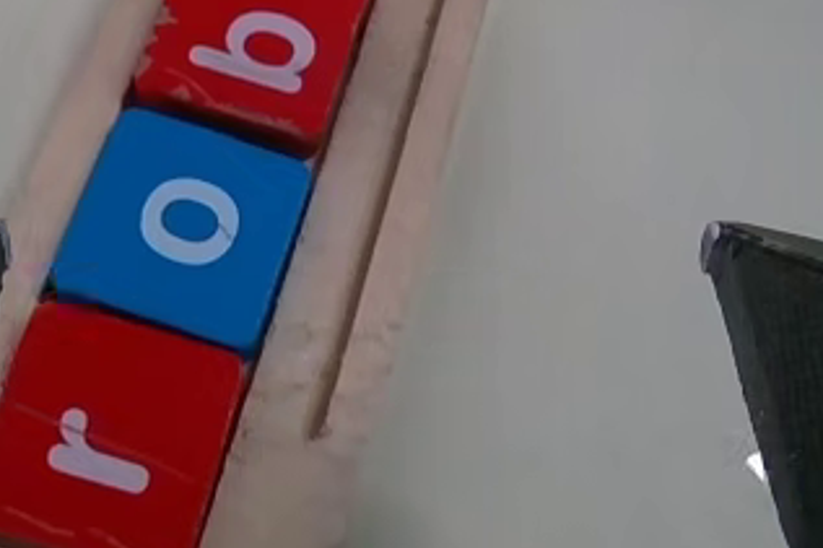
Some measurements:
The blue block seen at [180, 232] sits 14.6 cm from the camera.
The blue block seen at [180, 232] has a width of 3.1 cm.
